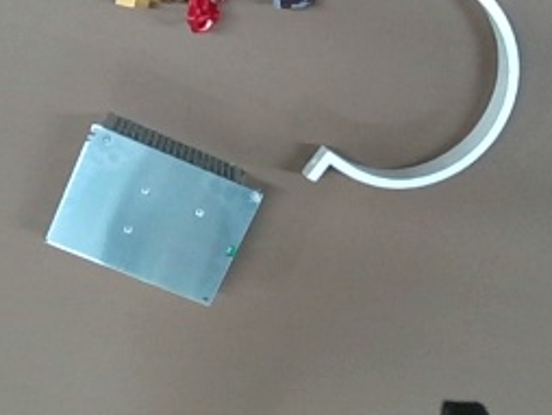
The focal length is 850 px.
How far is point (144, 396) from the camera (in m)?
0.690
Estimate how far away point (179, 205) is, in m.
0.601
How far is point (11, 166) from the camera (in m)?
0.630
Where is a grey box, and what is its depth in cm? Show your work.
Location: (153, 207)
Opposite edges: (73, 175), (241, 247)
Size in the image = sqrt((241 - 73)**2 + (247 - 175)**2) = 183 px
Real size ~ 13.0 cm
Distance = focal length * real size / size in the image = 850 * 13.0 / 183 = 60.4 cm
